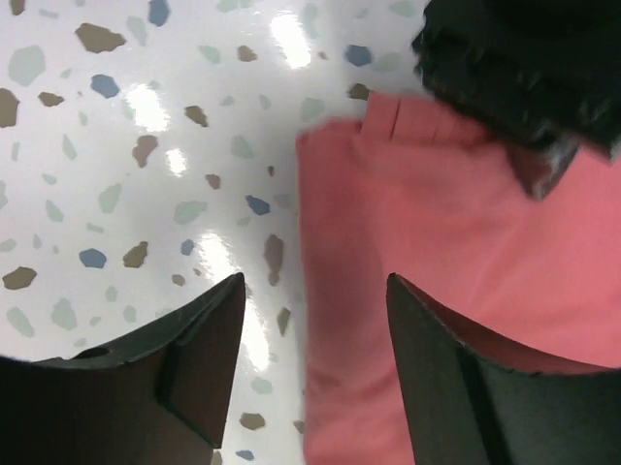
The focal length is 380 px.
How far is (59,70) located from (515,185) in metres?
0.259

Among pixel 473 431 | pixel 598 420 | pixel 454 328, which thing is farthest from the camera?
pixel 454 328

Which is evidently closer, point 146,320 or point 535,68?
point 535,68

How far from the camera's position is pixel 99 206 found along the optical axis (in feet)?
0.729

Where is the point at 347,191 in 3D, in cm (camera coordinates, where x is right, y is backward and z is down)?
(1.6, -20.8, -2.6)

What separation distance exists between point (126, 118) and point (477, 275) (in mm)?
217

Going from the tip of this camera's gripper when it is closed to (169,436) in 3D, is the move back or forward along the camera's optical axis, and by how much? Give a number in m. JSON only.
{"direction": "back", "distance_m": 0.075}

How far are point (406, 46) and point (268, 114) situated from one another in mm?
88

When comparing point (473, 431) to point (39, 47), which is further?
point (39, 47)

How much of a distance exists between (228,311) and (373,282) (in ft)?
0.350

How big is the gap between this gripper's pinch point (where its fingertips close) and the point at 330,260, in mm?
60

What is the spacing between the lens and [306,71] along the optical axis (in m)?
0.217

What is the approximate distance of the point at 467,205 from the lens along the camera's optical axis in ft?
0.669

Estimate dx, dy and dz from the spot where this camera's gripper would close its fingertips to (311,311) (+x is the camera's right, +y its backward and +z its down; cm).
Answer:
(-0.2, -7.2, 2.4)

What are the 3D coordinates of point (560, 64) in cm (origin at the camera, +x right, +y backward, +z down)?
(6.8, -10.6, -4.9)

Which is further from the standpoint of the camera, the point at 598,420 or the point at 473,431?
the point at 473,431

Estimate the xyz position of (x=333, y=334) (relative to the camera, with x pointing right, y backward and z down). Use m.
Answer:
(0.008, -0.214, 0.054)

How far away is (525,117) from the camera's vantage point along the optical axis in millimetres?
115

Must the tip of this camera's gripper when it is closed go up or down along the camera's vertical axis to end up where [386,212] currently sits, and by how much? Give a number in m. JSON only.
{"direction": "up", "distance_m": 0.032}

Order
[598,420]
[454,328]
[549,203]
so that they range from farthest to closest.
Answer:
[549,203] → [454,328] → [598,420]

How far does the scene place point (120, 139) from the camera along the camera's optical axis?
21.8cm

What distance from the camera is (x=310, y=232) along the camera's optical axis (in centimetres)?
21.3

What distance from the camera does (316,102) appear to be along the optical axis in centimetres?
21.9

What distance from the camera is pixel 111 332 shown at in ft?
0.761

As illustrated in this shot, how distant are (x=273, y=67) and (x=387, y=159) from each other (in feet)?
0.277

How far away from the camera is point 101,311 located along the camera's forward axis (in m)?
0.230

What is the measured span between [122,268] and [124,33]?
5.28 inches
